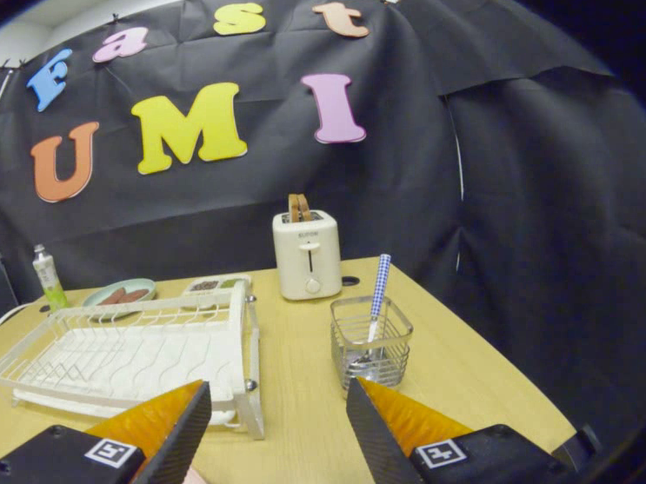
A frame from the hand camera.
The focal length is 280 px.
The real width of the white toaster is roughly 11.8 cm.
